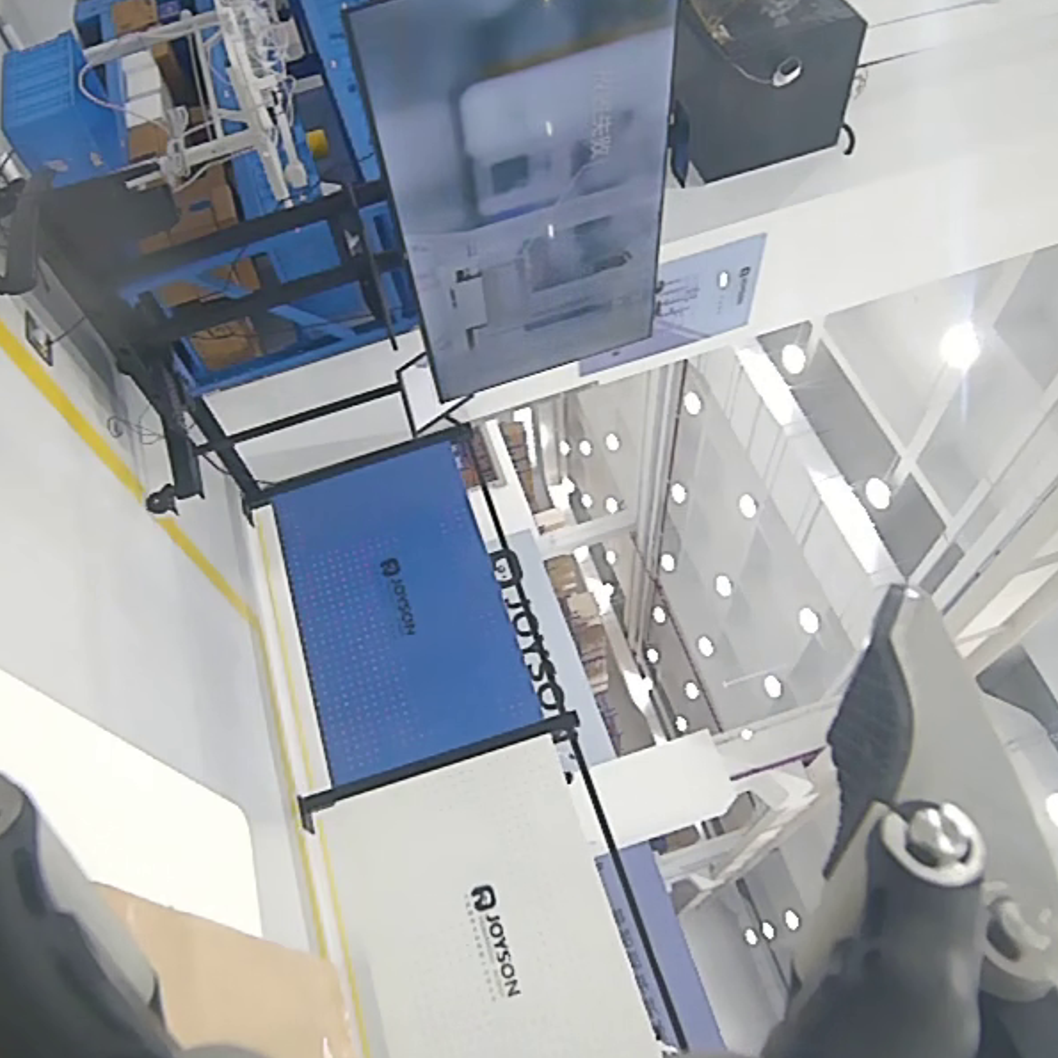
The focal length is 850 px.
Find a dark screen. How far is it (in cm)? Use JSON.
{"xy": [541, 162], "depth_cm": 234.6}
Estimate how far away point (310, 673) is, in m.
3.73
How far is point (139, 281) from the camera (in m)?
2.56
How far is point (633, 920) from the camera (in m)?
3.06
